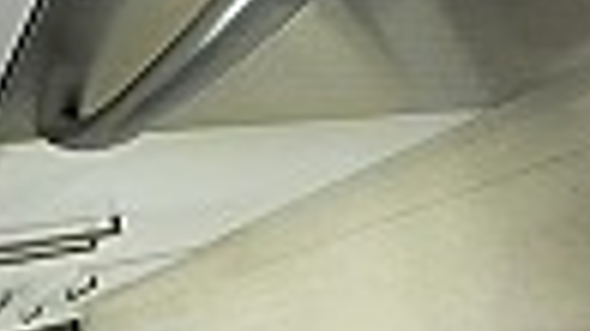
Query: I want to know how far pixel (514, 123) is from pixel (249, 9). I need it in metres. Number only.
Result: 0.834
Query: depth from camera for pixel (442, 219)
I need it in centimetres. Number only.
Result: 105.1
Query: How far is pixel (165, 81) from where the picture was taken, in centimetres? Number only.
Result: 24.1
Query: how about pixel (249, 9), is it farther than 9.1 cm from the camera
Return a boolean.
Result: true
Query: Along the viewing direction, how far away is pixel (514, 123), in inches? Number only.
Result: 36.7
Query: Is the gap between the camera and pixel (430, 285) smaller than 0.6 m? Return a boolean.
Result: false
